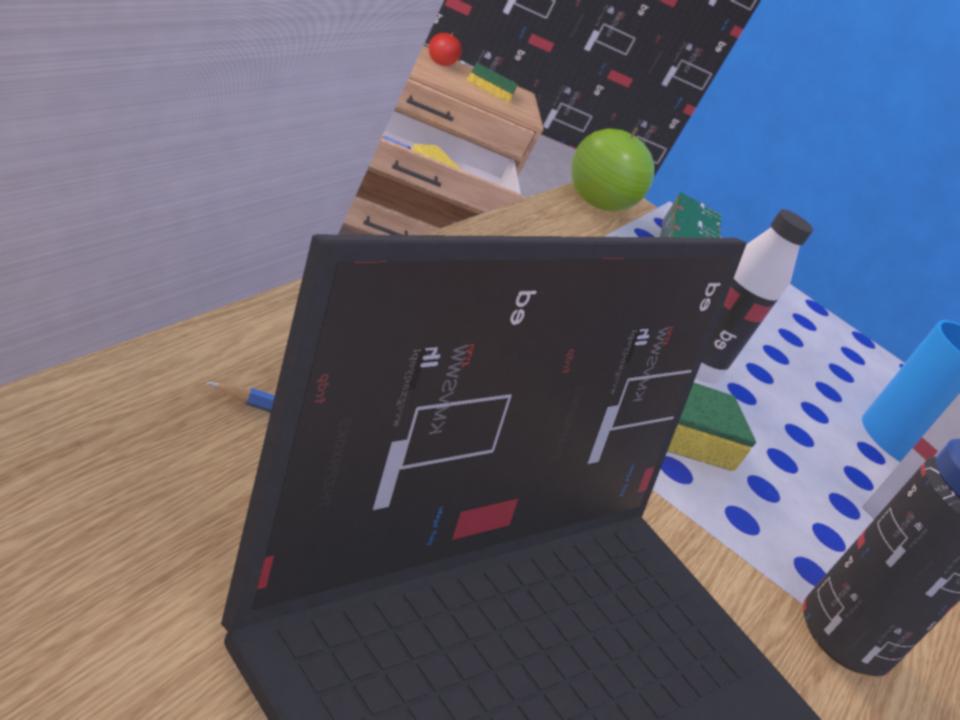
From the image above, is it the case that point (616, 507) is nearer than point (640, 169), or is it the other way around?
point (616, 507)

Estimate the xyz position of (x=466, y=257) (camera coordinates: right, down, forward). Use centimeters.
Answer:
(-0.6, -4.5, 50.0)

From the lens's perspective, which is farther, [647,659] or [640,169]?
[640,169]

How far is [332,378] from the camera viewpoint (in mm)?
477

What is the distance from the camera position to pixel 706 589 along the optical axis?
2.337ft

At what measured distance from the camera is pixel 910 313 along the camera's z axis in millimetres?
1382

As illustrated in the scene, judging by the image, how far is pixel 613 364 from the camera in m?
0.618

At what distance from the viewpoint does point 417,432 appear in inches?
20.91

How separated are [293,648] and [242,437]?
0.502 ft

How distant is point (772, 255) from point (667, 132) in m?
3.182

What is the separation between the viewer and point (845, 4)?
1320 mm

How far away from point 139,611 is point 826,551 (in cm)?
50.2

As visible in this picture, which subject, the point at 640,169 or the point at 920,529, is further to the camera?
the point at 640,169

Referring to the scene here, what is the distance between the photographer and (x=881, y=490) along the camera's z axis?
0.875 meters

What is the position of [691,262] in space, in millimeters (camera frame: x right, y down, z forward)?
(116, -53, 625)

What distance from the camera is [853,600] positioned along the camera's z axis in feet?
2.272

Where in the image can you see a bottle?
(754,291)

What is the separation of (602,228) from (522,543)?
0.522 meters
